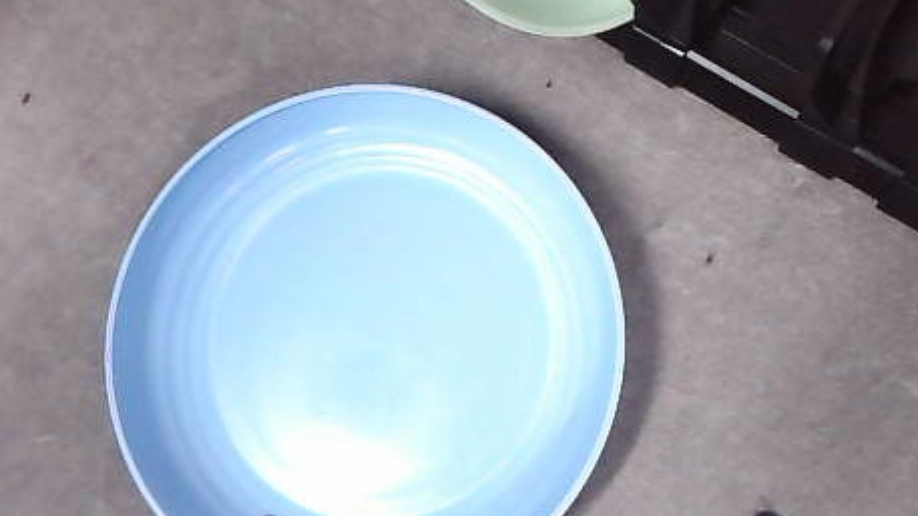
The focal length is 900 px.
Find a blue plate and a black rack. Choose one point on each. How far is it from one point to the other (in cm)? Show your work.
Blue plate: at (370, 344), depth ≈ 36.1 cm
Black rack: at (898, 49), depth ≈ 33.4 cm
Offset in the image plane ≈ 22.6 cm
Depth offset = 36.1 - 33.4 = 2.7 cm
Distance = sqrt(offset in the image plane^2 + depth offset^2) = sqrt(22.6^2 + 2.7^2) = 22.8 cm
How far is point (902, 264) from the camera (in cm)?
34.4
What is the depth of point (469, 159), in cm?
35.4
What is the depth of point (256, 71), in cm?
38.7
